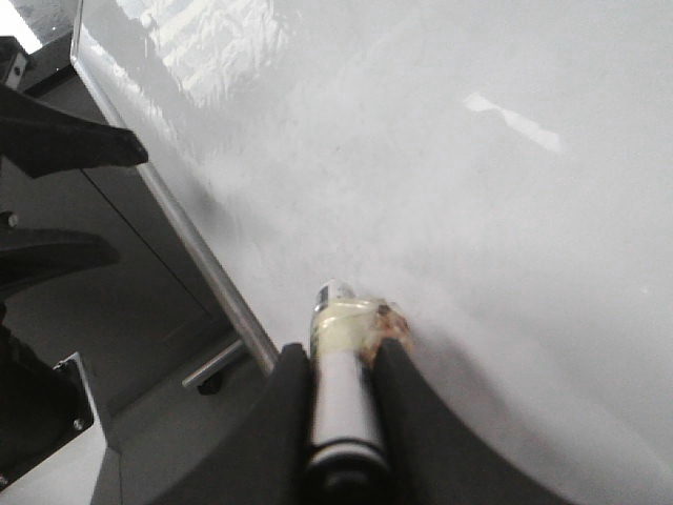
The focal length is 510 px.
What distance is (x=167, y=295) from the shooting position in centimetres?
123.6

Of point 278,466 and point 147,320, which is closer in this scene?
point 278,466

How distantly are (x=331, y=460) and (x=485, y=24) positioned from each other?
0.580 ft

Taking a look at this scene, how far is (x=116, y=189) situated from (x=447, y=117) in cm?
91.8

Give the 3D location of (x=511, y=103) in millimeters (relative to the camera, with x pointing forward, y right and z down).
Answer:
(189, 62, -50)

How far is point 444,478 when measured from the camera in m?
0.06

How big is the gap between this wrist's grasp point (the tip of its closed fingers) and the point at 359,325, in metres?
0.01

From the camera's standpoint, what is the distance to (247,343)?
0.33 metres

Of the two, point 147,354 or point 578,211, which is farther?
point 147,354

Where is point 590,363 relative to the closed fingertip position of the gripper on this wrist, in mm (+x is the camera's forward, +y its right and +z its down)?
(53, 81, 8)

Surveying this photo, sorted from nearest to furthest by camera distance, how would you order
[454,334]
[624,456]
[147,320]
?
[624,456], [454,334], [147,320]

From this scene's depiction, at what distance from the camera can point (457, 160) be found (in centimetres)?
20.8

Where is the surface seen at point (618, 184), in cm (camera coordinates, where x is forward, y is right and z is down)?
(16.1, 8.6, -1.8)

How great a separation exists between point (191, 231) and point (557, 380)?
0.31 m

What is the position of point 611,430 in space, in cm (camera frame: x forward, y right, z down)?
(16.5, 8.6, 6.0)

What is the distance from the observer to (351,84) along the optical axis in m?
0.26

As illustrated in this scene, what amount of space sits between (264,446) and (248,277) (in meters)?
0.28

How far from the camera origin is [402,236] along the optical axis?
0.763ft

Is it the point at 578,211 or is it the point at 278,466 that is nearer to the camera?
the point at 278,466

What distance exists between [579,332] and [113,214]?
3.333 ft

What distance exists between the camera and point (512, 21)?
18.9 centimetres

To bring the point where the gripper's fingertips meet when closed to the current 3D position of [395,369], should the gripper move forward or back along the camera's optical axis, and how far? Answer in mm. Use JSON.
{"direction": "back", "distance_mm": 22}

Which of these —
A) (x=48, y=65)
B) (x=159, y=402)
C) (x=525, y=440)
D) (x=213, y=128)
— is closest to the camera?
(x=525, y=440)

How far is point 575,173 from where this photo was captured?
0.17 meters

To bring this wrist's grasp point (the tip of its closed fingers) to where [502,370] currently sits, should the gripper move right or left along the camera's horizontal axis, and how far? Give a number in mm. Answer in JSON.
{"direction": "right", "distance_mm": 60}

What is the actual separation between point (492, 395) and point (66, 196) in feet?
3.15

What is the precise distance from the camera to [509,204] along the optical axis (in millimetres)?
191
